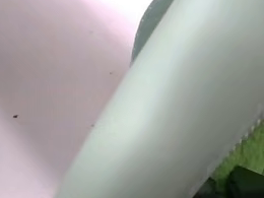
The distance from the camera to point (x=79, y=32) comes out to 23.9 cm.
Ranking point (x=24, y=183) and point (x=62, y=44) by depth, the farther comes out as point (x=62, y=44).
Seen from the camera, point (x=42, y=99) lies at a depth of 22.2 cm.
From the viewpoint of this photo, point (x=60, y=135) is 21.2 cm away.
